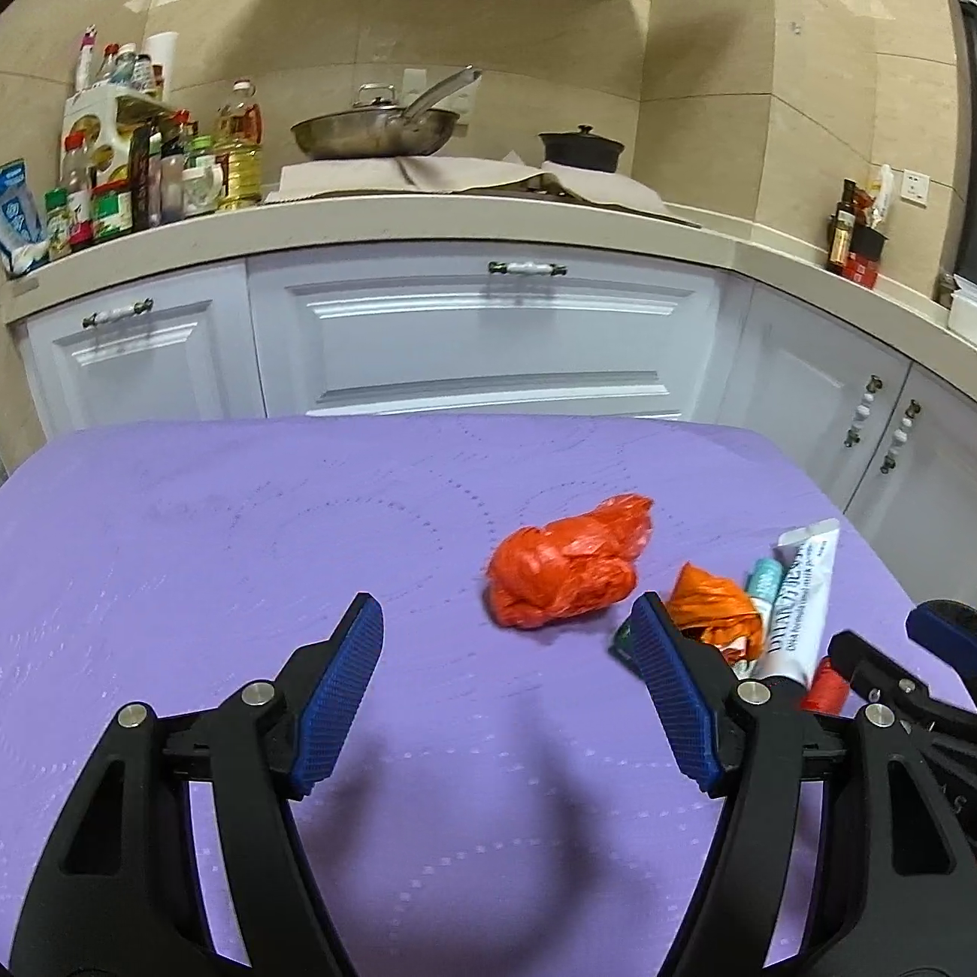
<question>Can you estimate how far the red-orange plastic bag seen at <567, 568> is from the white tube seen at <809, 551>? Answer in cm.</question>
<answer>Close to 15.0 cm.</answer>
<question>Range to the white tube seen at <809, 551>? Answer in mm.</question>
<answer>Looks like 227 mm.</answer>
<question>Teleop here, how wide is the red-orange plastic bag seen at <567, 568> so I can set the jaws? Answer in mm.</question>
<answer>I'd put it at 45 mm.</answer>
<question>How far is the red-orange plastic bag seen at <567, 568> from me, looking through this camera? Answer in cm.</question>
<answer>Around 20.4 cm.</answer>
